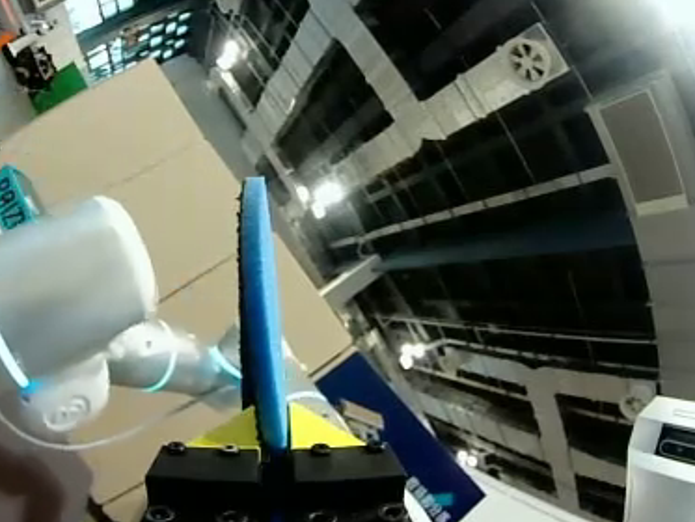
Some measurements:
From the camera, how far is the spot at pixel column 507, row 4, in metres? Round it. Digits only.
3.42
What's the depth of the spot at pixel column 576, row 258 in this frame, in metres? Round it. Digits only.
4.69
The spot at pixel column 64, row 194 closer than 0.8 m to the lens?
No
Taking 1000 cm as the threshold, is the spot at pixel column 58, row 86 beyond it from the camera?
No
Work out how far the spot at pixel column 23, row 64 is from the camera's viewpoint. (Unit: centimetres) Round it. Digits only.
479
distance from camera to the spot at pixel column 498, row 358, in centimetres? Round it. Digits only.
655
